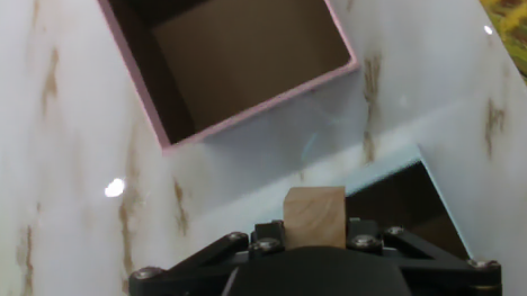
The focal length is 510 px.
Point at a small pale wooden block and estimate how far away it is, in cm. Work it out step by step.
Location: (314, 205)
Edge pixels: (284, 217), (345, 217)
Size in the image = 345 − 284 = 61 px
Actual size ≈ 1.7 cm
Depth = focal length × actual size / size in the image = 510 × 1.7 / 61 = 14.2 cm
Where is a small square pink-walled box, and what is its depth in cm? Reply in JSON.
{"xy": [232, 41], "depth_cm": 40.2}
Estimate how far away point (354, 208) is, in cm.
39.2
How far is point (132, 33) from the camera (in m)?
0.37
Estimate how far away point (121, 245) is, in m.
0.41
